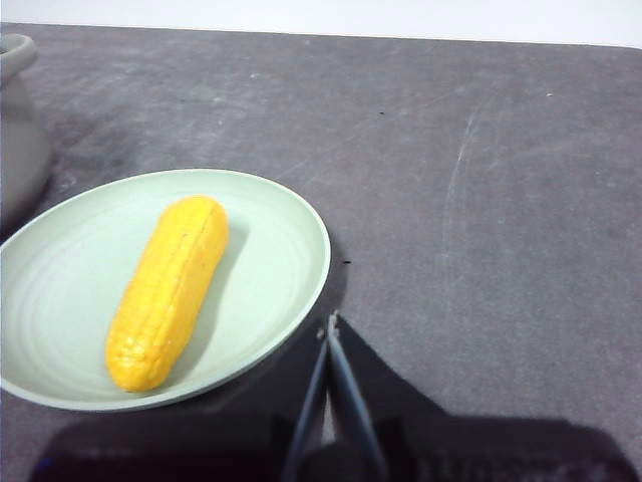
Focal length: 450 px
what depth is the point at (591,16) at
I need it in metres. Its depth is about 0.640 metres.
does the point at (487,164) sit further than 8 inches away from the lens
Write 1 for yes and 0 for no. 1
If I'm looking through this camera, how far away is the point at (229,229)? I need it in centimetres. It's about 32.4 centimetres away.
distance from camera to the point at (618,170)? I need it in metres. The depth is 0.391 metres.
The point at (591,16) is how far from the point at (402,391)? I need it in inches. My estimate is 29.2 inches.
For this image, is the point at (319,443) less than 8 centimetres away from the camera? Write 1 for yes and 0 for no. 0
